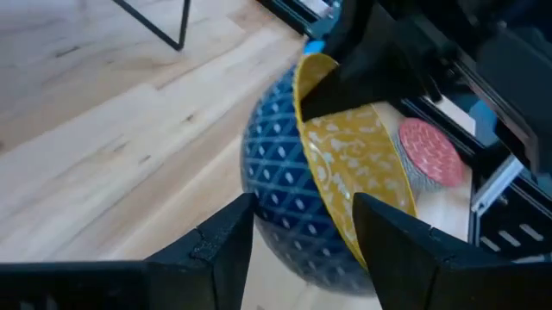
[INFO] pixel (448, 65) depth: 5.1 in
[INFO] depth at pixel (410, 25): 5.2 in
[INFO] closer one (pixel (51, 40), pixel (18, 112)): pixel (18, 112)
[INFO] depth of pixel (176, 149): 12.0 in
